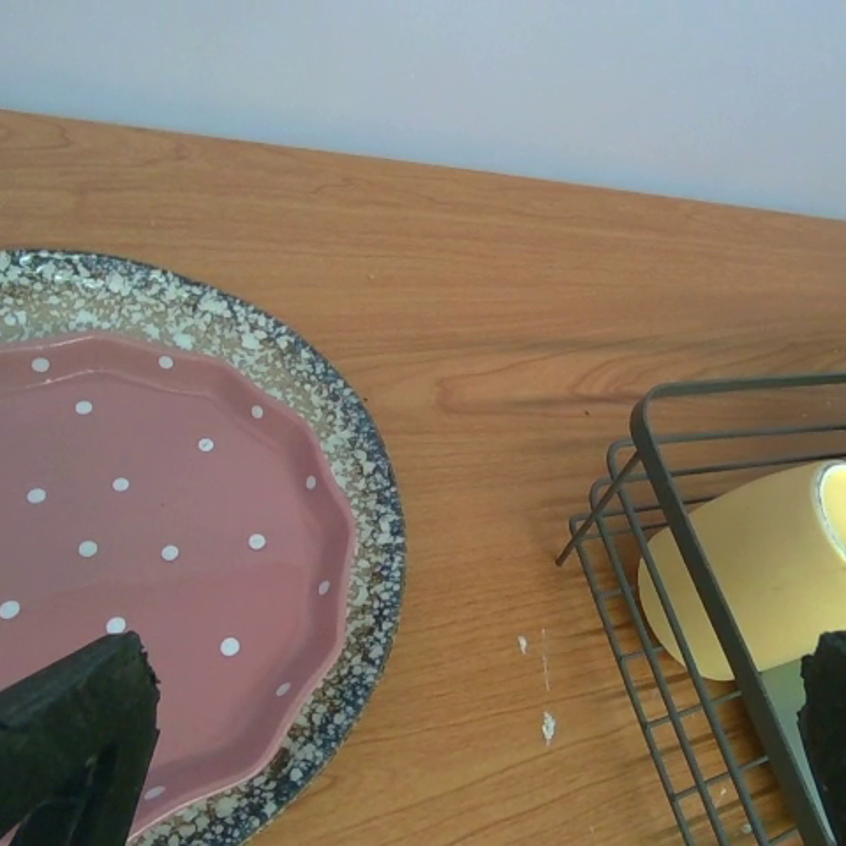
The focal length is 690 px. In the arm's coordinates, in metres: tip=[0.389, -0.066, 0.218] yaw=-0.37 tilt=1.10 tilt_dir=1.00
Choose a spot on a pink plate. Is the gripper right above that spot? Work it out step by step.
Pink plate: at (104, 483)
Going straight down, the gripper lands at: (271, 821)
Gap right in the picture ≈ -0.087 m
Gap up in the picture ≈ 0.115 m
Picture right, in the arm's axes = (cos(yaw), sin(yaw)) = (cos(-0.37), sin(-0.37)) = (0.932, -0.362)
Picture up, in the arm's axes = (-sin(yaw), cos(yaw)) = (0.362, 0.932)
Move = gap right · picture right + gap up · picture up = -0.087 · (0.932, -0.362) + 0.115 · (0.362, 0.932) = (-0.039, 0.139) m
Goal = tip + move = (0.389, -0.066) + (-0.039, 0.139) = (0.350, 0.073) m
Length of the move = √((-0.039)² + 0.139²) = 0.144 m
Lined up (within 0.02 m)? 0.144 ≥ 0.02, so no
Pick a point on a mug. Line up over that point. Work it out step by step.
Mug: at (813, 547)
Going straight down, the gripper lands at: (271, 821)
Gap right in the picture ≈ 0.179 m
Gap up in the picture ≈ 0.093 m
Picture right, in the arm's axes = (cos(yaw), sin(yaw)) = (cos(-0.37), sin(-0.37)) = (0.932, -0.362)
Picture up, in the arm's axes = (-sin(yaw), cos(yaw)) = (0.362, 0.932)
Move = gap right · picture right + gap up · picture up = 0.179 · (0.932, -0.362) + 0.093 · (0.362, 0.932) = (0.200, 0.022) m
Goal = tip + move = (0.389, -0.066) + (0.200, 0.022) = (0.589, -0.044) m
Length of the move = √(0.200² + 0.022²) = 0.201 m
Lined up before moving (within 0.02 m)? 0.201 ≥ 0.02, so no
